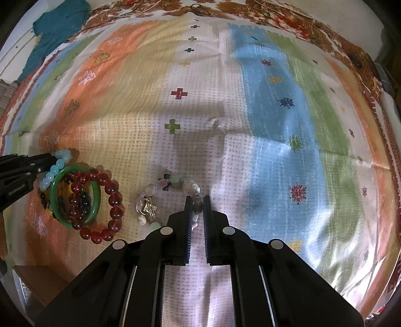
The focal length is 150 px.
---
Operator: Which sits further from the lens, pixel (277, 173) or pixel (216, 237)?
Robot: pixel (277, 173)
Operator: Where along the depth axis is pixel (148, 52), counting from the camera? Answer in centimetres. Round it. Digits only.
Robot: 21
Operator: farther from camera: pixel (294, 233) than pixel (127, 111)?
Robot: no
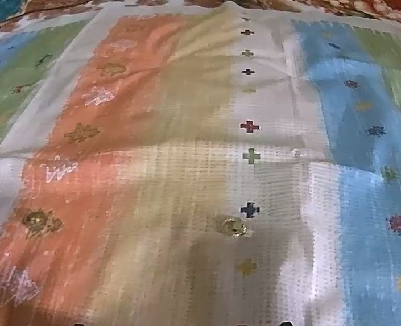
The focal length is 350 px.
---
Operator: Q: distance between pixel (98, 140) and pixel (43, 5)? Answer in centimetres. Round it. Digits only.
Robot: 61
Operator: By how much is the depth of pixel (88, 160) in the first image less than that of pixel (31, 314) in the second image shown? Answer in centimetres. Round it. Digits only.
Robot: 9
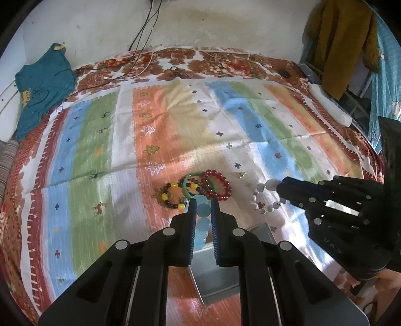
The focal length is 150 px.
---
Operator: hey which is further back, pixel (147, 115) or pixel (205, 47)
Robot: pixel (205, 47)
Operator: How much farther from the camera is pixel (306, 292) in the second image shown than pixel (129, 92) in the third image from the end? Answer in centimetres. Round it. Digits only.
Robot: 6
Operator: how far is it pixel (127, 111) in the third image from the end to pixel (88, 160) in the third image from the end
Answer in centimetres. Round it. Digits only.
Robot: 7
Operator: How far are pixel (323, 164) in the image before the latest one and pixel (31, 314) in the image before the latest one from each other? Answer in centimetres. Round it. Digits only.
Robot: 29
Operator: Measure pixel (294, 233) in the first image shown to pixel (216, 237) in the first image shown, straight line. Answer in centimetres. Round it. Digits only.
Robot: 11
